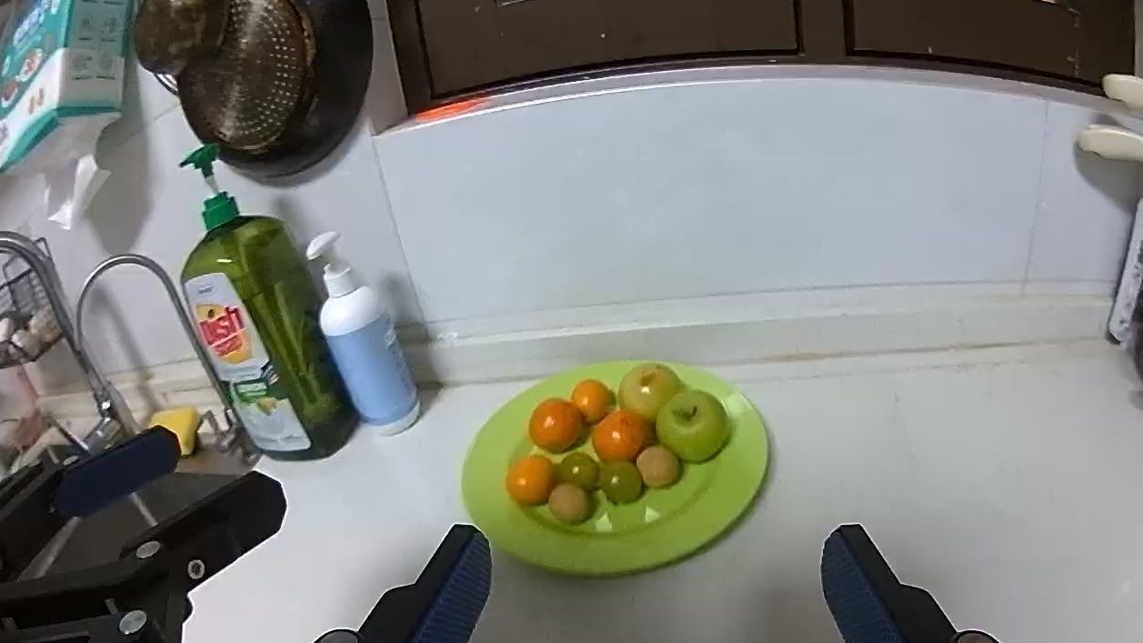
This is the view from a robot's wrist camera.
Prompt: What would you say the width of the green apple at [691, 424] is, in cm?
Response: Close to 4.8 cm.

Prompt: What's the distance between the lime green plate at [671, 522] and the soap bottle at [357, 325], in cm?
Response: roughly 29.1 cm

